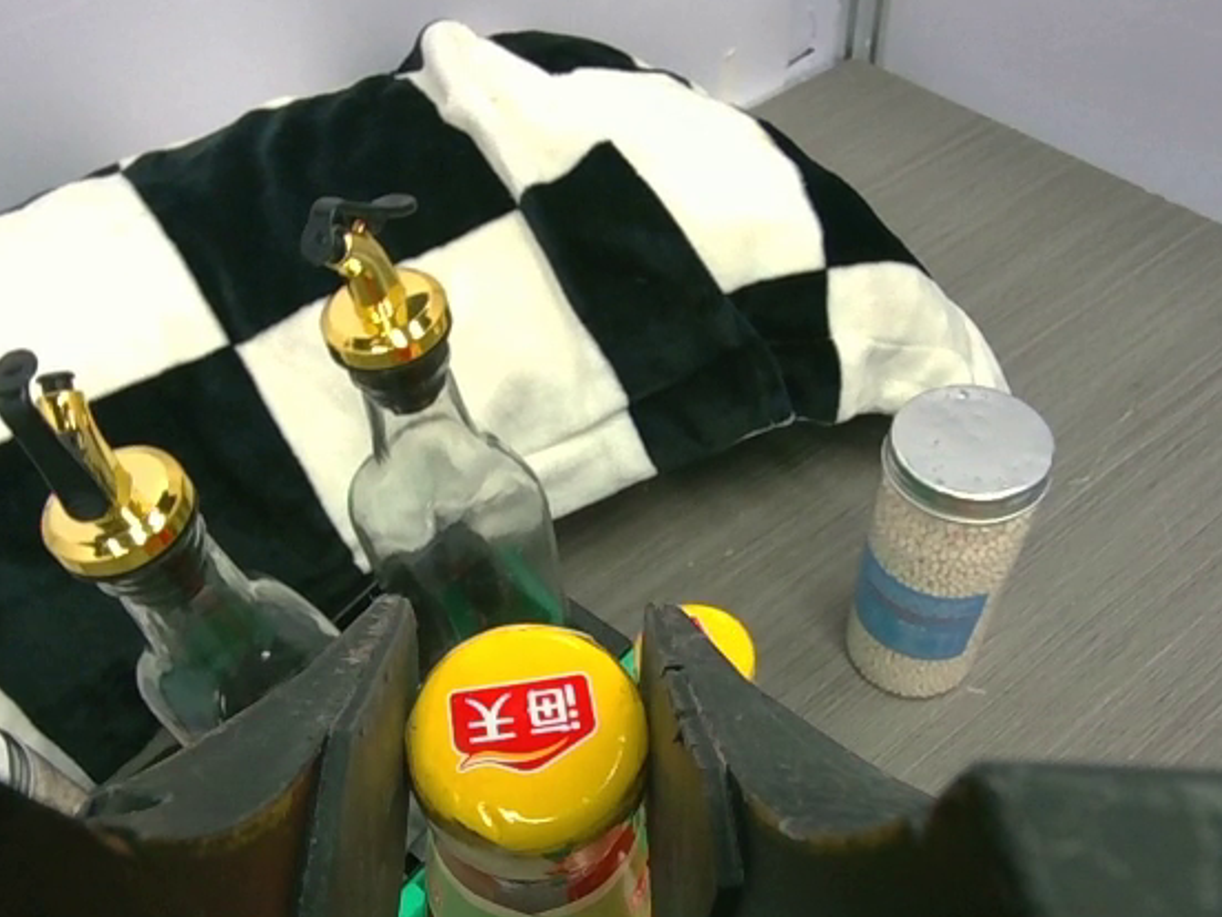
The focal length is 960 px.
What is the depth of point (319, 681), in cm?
10.8
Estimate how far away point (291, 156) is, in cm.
42.7
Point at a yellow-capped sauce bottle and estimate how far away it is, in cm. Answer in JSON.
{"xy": [530, 712], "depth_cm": 12.5}
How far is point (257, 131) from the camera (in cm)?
44.7
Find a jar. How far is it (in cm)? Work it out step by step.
Location: (966, 452)
Opposite edges: (875, 511), (1010, 569)
Apparent size = sqrt((1010 - 875)^2 + (569 - 511)^2) = 147 px
Real size ≈ 5.4 cm
Distance = focal length * real size / apparent size = 960 * 5.4 / 147 = 35.3 cm
